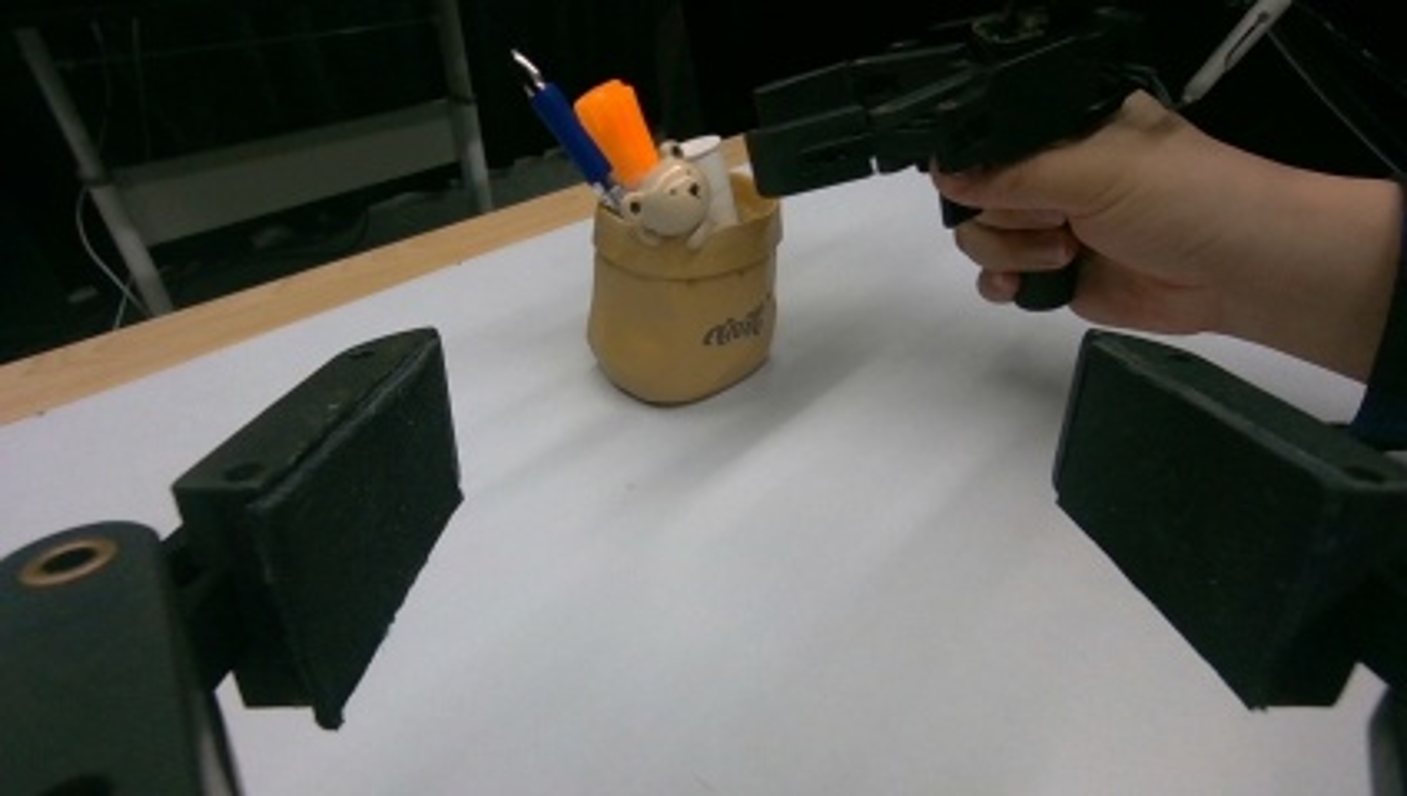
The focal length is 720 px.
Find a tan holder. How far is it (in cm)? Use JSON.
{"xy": [681, 323], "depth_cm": 28.7}
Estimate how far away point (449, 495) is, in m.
0.099
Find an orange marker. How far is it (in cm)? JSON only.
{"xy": [608, 107], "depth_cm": 27.7}
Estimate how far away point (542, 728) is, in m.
0.193
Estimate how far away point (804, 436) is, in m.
0.297
